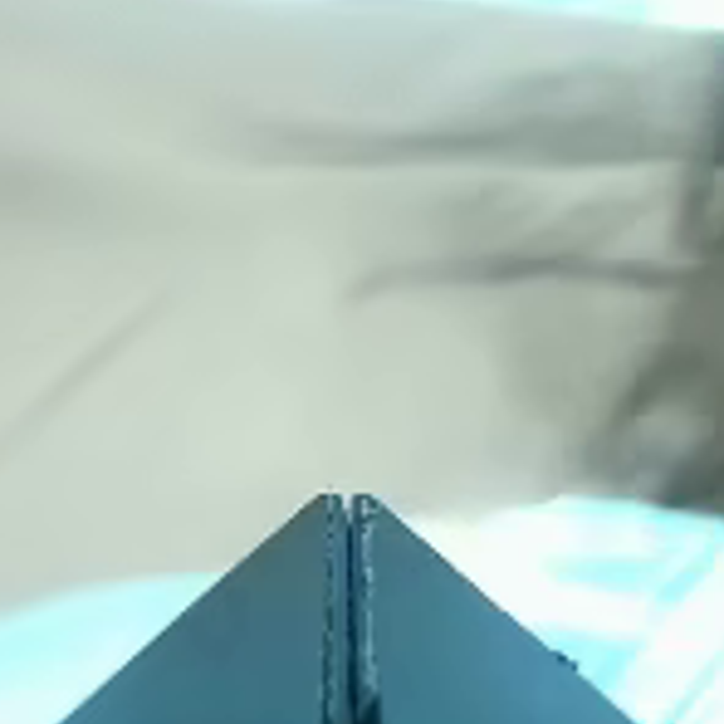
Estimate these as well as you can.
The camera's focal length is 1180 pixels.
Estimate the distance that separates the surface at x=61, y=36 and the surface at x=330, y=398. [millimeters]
Approx. 129 mm
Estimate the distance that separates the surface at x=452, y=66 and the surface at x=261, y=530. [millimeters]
Approx. 147 mm
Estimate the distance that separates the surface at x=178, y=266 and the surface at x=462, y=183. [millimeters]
Approx. 100 mm
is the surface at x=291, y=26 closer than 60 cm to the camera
Yes
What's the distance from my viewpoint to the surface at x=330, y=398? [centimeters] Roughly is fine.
Approx. 34 cm
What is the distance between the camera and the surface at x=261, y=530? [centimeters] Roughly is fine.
Approx. 34 cm
